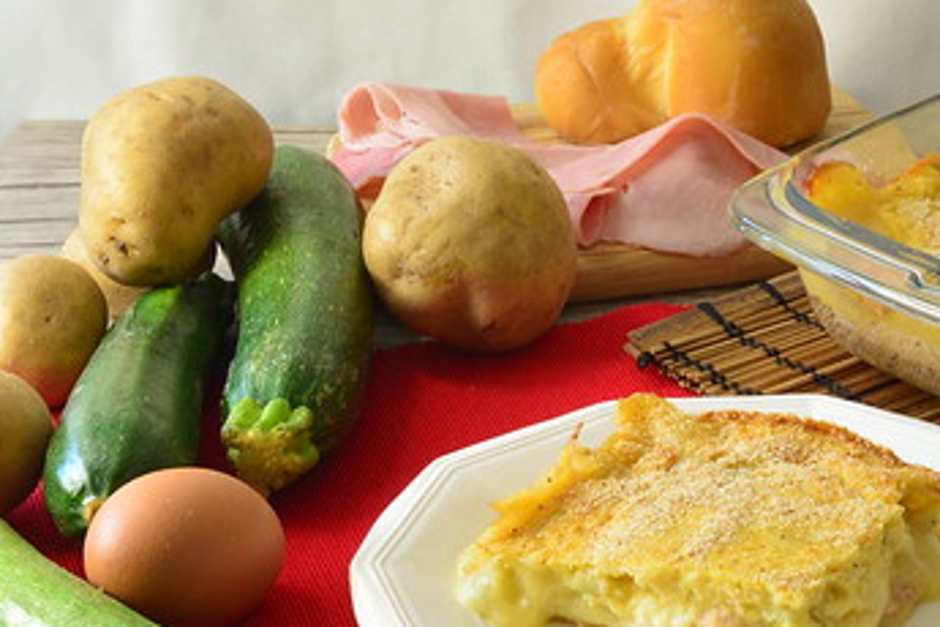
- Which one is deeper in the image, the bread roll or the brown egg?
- the bread roll
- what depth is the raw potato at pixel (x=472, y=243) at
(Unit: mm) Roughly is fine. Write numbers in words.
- nine hundred sixty-three millimetres
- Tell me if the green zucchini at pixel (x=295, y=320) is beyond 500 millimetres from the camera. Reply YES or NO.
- YES
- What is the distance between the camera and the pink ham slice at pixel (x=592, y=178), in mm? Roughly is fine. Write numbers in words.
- one thousand seventy-two millimetres
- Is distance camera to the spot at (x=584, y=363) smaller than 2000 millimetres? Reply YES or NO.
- YES
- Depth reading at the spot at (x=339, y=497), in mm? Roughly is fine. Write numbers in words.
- nine hundred four millimetres
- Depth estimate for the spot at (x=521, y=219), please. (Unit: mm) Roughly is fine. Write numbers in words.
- nine hundred seventy-two millimetres
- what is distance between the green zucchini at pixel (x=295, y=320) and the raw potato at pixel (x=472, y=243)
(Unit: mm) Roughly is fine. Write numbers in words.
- sixty-six millimetres
